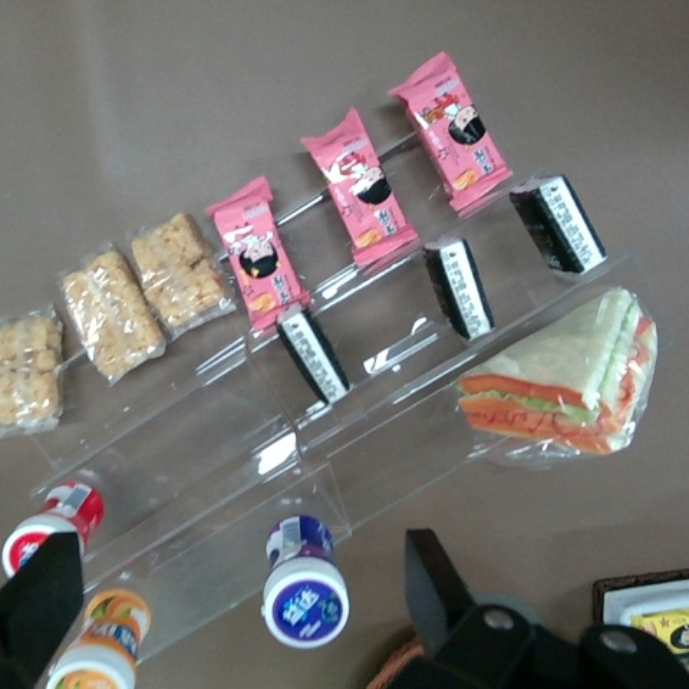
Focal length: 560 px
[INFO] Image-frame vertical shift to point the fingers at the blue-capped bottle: Down.
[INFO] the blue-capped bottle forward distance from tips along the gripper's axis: 180 mm.
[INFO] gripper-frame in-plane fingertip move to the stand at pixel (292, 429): 16 mm to the right, 87 mm down.
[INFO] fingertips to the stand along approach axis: 408 mm.
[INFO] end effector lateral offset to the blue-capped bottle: 22 mm to the right.
